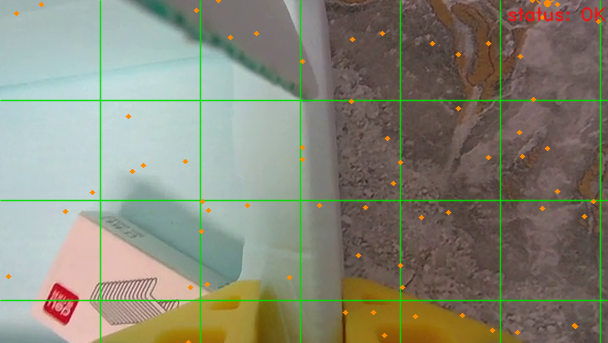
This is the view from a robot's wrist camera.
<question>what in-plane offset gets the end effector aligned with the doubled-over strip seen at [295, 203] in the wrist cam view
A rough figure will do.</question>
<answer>The planar move that aligns the end effector with the doubled-over strip seen at [295, 203] is 0 inches to the left and 1 inch up.</answer>
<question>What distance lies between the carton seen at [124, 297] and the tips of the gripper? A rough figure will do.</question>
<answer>The straight-line distance between the gripper tips and the carton seen at [124, 297] is 2 inches.</answer>
